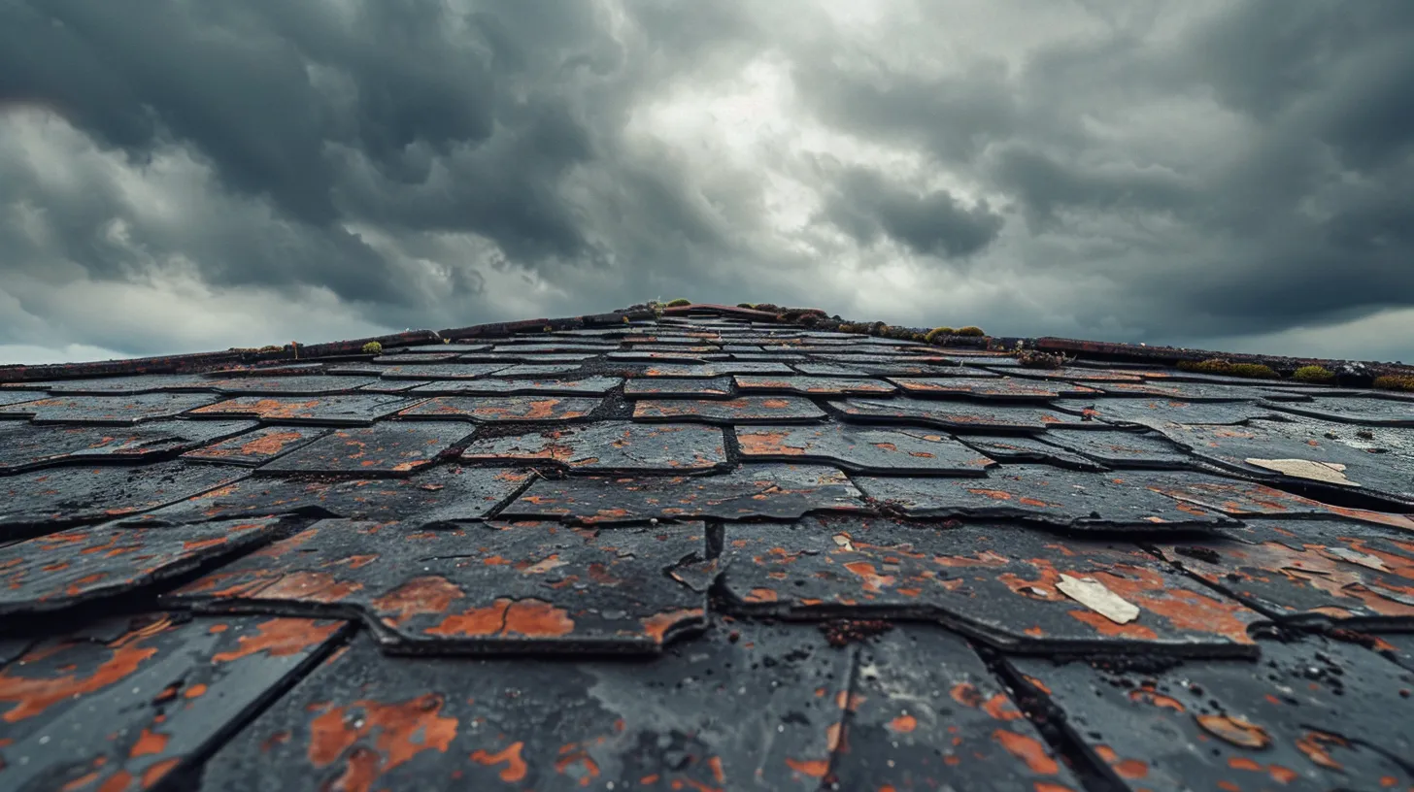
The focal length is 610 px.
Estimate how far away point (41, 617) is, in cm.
30.3
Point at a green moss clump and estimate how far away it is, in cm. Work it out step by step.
Pixel: (1230, 368)
Edge pixels: (1178, 364), (1280, 375)
Apparent span = sqrt((1280 - 1178)^2 + (375 - 364)^2) = 103 px
Actual span: about 16.2 cm
Distance = focal length * actual span / apparent span = 610 * 16.2 / 103 = 95.9 cm
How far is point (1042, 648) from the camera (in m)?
0.29
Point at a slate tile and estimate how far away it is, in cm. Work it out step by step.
Pixel: (976, 584)
Edge pixels: (725, 554), (1261, 618)
Apparent span = sqrt((1261 - 725)^2 + (618 - 554)^2) = 540 px
Actual span: about 29.4 cm
Distance = focal length * actual span / apparent span = 610 * 29.4 / 540 = 33.2 cm
